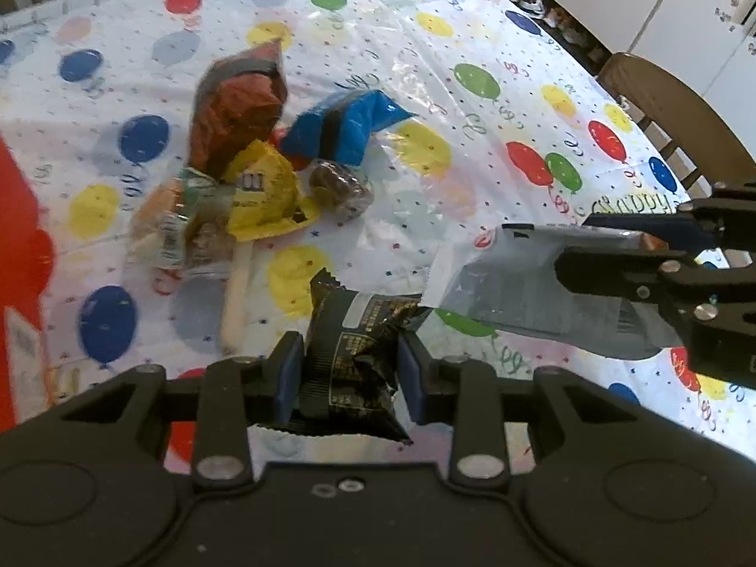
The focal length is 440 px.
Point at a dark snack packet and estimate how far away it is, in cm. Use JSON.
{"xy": [350, 381], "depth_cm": 13.6}
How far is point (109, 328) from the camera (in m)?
0.208
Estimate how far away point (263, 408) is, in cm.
9.4
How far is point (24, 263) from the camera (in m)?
0.196
